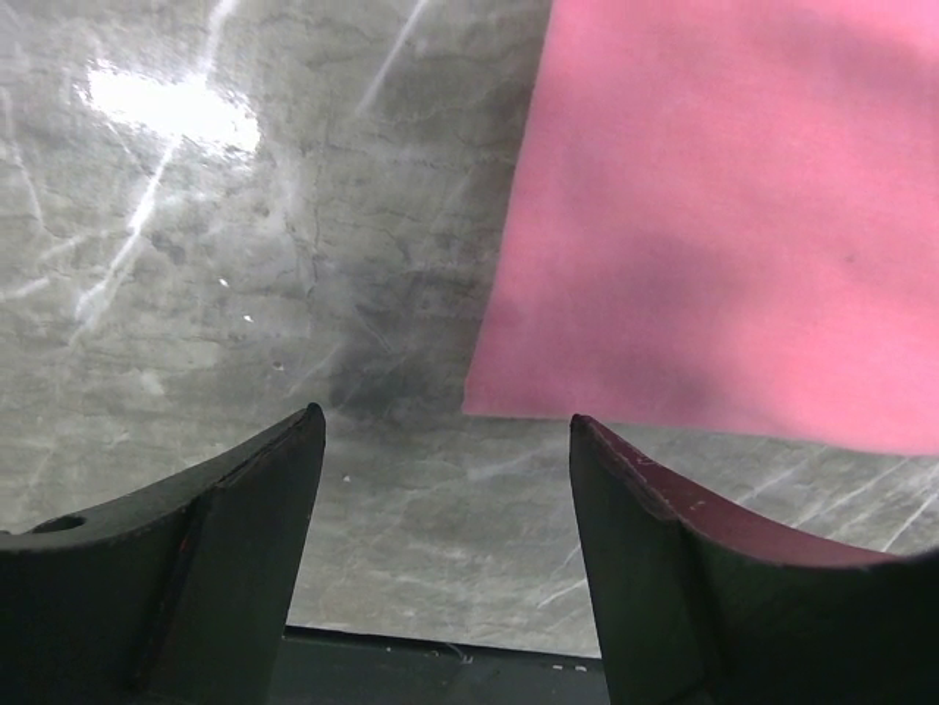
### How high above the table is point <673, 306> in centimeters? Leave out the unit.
0.0

